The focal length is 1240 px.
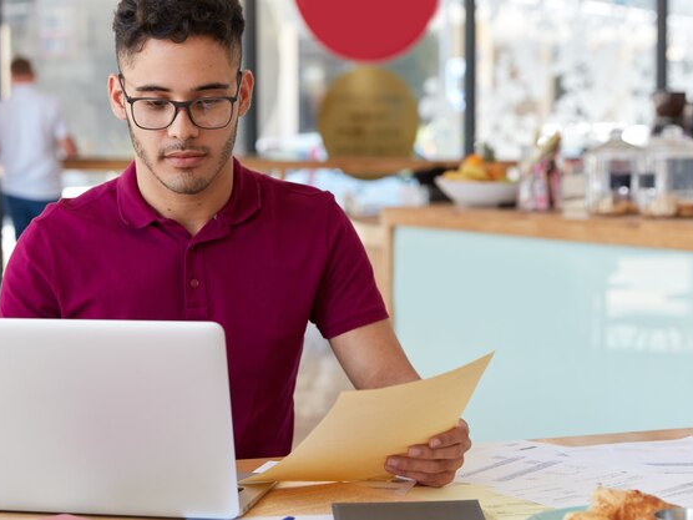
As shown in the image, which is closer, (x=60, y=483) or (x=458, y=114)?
(x=60, y=483)

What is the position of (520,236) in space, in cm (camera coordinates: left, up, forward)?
(-48, 7, 345)

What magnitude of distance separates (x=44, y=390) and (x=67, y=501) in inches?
5.7

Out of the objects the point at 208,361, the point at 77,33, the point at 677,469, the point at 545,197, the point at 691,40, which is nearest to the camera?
the point at 208,361

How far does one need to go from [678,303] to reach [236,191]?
150cm

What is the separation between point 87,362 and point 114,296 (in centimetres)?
54

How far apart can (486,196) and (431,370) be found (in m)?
0.59

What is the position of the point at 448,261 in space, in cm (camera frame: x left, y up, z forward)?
(-30, 0, 368)

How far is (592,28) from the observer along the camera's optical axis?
8.14 meters

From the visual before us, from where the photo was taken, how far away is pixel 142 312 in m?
1.85

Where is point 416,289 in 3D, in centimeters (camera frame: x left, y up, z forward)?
(-21, -9, 379)

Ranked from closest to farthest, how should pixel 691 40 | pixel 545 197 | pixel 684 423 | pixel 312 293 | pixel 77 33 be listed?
pixel 312 293 < pixel 684 423 < pixel 545 197 < pixel 77 33 < pixel 691 40

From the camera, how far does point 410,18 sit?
6472 mm

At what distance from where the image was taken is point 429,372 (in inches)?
146

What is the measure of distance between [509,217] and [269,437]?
5.58 ft

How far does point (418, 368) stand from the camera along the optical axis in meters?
3.76

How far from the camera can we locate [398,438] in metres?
1.50

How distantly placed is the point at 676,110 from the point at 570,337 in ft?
3.43

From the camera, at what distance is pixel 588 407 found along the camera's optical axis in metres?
3.20

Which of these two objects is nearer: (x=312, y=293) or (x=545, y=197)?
(x=312, y=293)

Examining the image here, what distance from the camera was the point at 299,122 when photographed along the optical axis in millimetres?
7611

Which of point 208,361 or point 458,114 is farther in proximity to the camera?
point 458,114

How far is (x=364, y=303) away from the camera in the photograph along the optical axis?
6.38ft
